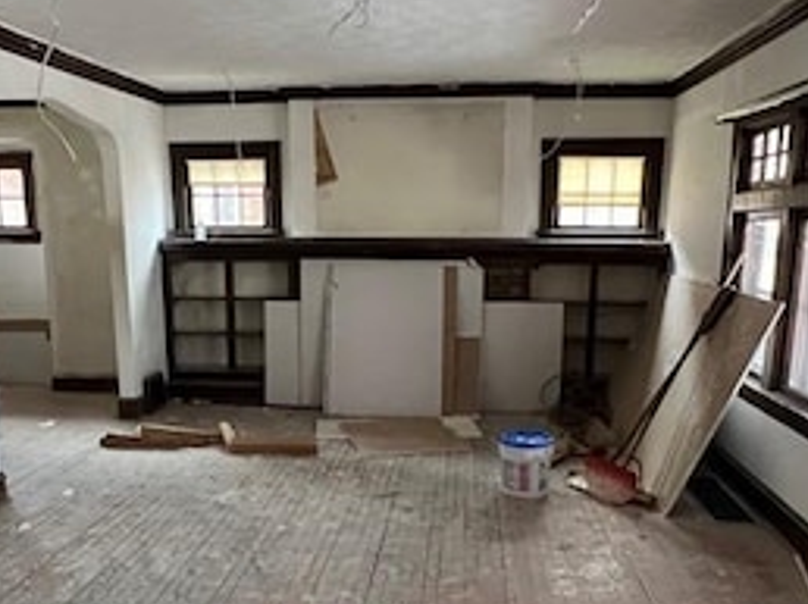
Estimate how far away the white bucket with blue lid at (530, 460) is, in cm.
441.4
